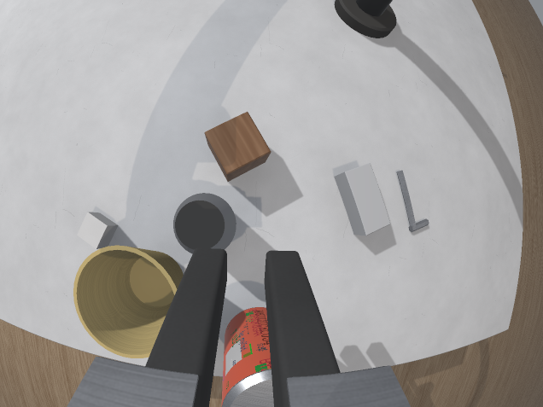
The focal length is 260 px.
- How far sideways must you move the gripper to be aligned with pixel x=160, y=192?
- From here, 3.3 inches to the left.
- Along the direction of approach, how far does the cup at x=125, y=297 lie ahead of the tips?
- The cup at x=125, y=297: 3.4 inches.
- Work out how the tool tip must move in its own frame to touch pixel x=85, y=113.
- Estimate: 7.2 inches to the left, 3.4 inches up and 6.5 inches forward.
